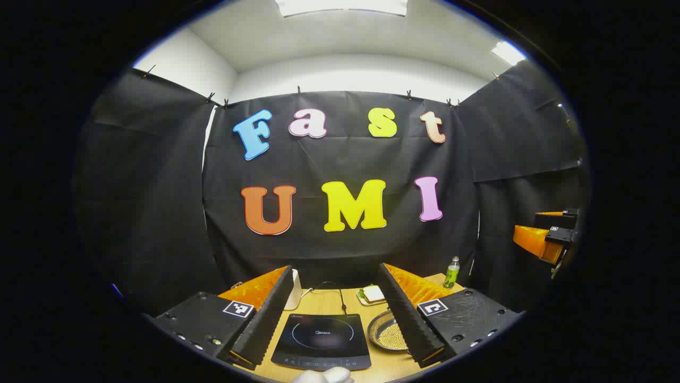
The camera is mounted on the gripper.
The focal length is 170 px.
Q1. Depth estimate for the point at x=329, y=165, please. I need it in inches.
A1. approx. 37.5 inches

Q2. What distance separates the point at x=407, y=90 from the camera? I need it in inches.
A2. approx. 41.5 inches

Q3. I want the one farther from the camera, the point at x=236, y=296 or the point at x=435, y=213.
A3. the point at x=435, y=213

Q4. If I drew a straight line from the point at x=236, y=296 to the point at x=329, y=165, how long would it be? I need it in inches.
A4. approx. 35.9 inches

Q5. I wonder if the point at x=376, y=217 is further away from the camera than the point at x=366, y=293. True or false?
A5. true

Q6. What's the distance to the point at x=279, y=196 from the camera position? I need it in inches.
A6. approx. 35.9 inches

